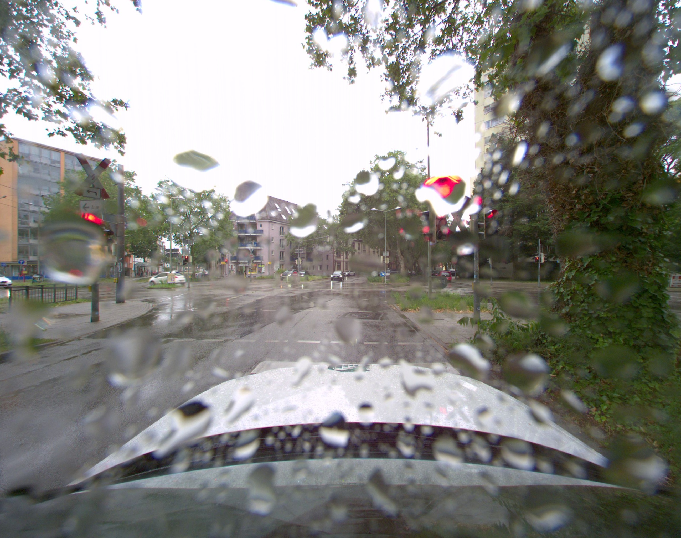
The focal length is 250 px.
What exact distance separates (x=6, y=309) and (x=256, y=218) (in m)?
44.8

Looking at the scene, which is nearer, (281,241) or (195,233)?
(195,233)

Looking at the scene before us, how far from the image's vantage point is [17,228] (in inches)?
1635

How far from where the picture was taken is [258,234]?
174 feet

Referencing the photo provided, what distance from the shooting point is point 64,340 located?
5.60 meters

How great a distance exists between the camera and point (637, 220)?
72.8 feet

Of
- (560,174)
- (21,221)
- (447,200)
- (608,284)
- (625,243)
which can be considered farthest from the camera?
(21,221)

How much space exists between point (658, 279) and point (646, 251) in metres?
7.53

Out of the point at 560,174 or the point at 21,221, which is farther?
the point at 21,221

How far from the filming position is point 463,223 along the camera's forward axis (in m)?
7.03

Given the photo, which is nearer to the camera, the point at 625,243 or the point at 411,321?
the point at 411,321

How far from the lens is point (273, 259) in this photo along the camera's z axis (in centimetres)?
5463

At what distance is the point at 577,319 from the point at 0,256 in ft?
240

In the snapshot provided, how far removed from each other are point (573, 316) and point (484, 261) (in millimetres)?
40636

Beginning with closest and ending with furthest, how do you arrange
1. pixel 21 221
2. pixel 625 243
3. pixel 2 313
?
pixel 2 313 → pixel 625 243 → pixel 21 221

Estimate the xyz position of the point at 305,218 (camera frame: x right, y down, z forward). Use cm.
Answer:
(-847, -1045, 5455)

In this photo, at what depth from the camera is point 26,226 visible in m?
42.3

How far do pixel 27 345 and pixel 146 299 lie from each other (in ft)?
33.9

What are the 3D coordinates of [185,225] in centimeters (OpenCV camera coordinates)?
(-2123, -553, 3387)

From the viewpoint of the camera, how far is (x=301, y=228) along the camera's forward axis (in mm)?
62127

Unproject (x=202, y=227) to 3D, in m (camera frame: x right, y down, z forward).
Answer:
(-19.44, -5.39, 34.61)

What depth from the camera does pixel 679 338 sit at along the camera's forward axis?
5.75 metres

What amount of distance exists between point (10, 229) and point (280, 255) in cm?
4373
